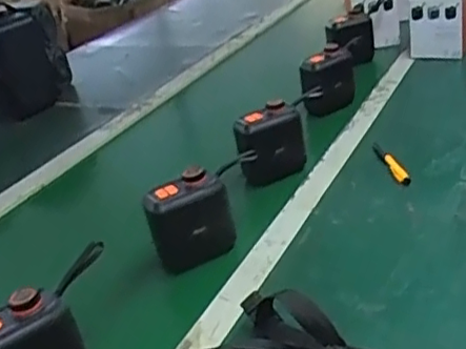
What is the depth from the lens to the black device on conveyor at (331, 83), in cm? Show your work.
Opposite edges: (328, 43), (327, 114)
Actual size across the view ≈ 12.1 cm
Size in pixels = √((328 - 327)² + (114 - 43)²) = 71 px
Focal length ≈ 640 px
Depth = focal length · actual size / size in pixels = 640 · 12.1 / 71 = 109.1 cm
